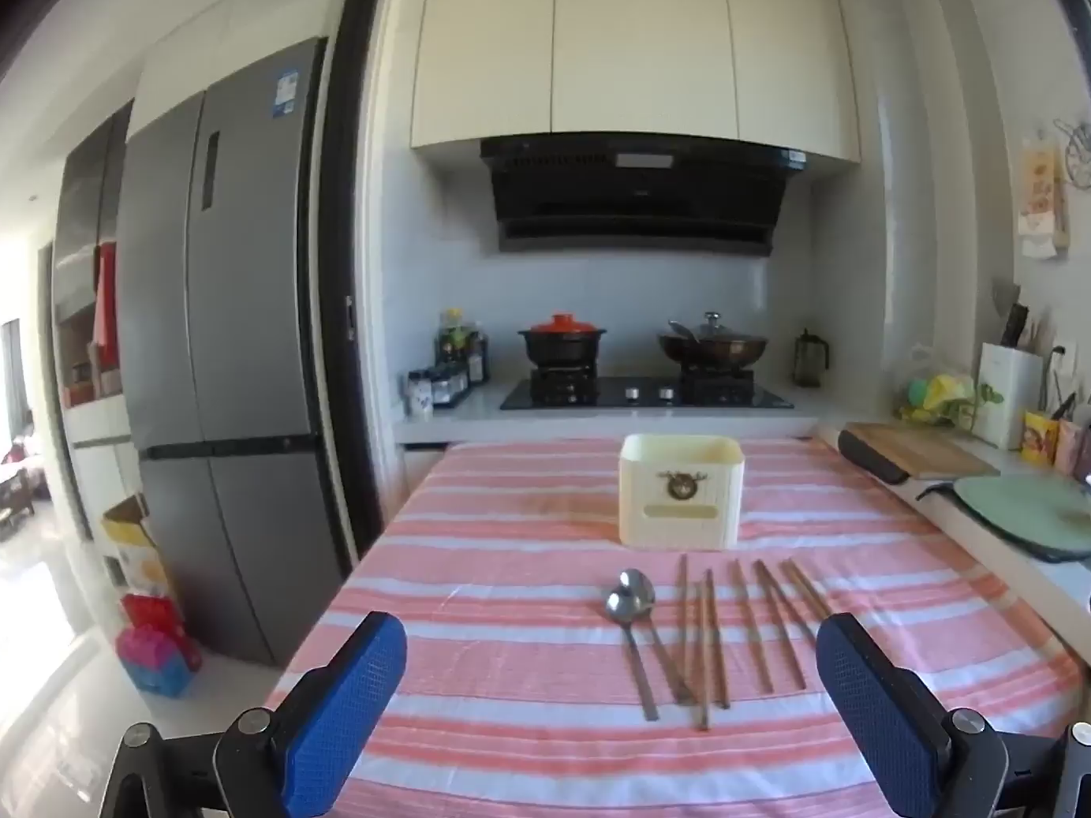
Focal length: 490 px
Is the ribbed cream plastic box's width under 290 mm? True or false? true
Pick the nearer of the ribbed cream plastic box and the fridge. the ribbed cream plastic box
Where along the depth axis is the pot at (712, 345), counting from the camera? around 1210 mm
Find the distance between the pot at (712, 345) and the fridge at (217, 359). around 1305 mm
